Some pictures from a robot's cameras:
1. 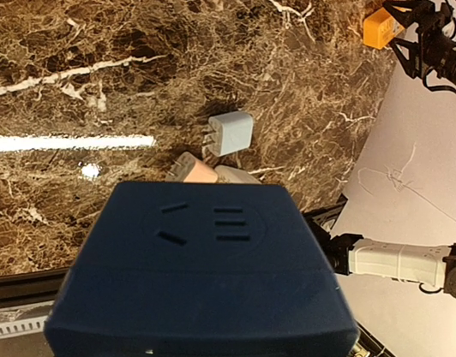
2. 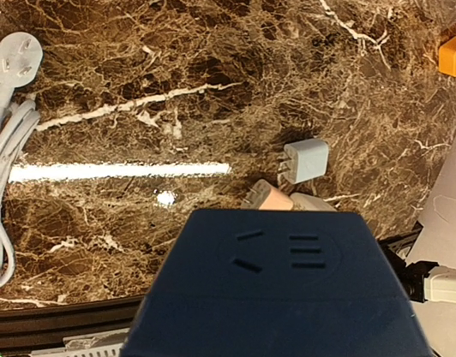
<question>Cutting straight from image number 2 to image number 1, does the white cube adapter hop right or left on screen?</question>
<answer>Left.</answer>
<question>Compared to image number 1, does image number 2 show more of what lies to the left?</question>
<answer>Yes.</answer>
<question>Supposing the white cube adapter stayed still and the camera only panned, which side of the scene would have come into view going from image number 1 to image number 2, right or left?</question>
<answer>Left.</answer>
